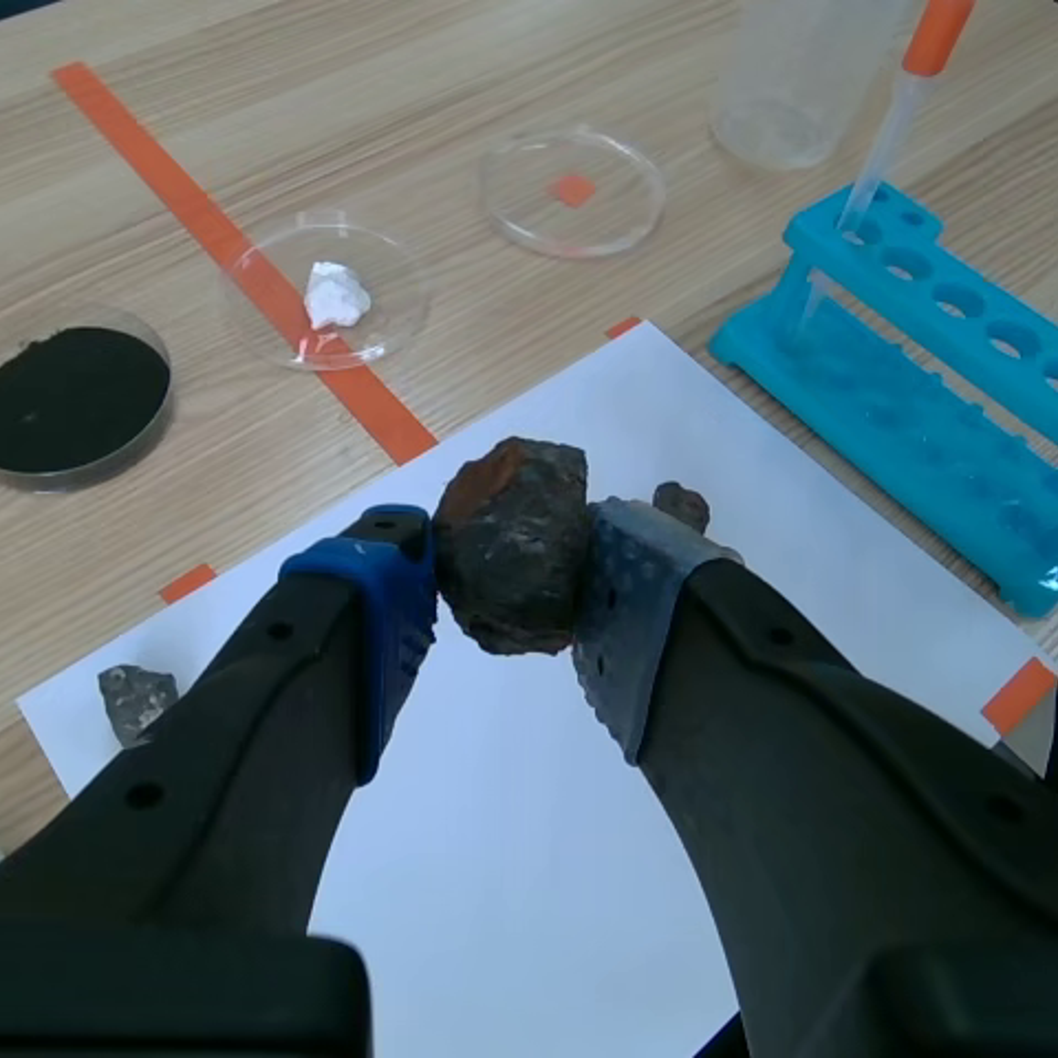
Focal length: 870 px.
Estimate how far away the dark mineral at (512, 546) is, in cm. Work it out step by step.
Actual size ≈ 2.4 cm
Opposite edges: (437, 546), (585, 546)
Size in pixels = 585 - 437 = 148 px
Depth = focal length * actual size / size in pixels = 870 * 2.4 / 148 = 14.1 cm
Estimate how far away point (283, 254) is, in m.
0.397
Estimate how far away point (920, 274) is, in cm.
30.5
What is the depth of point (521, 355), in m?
0.370
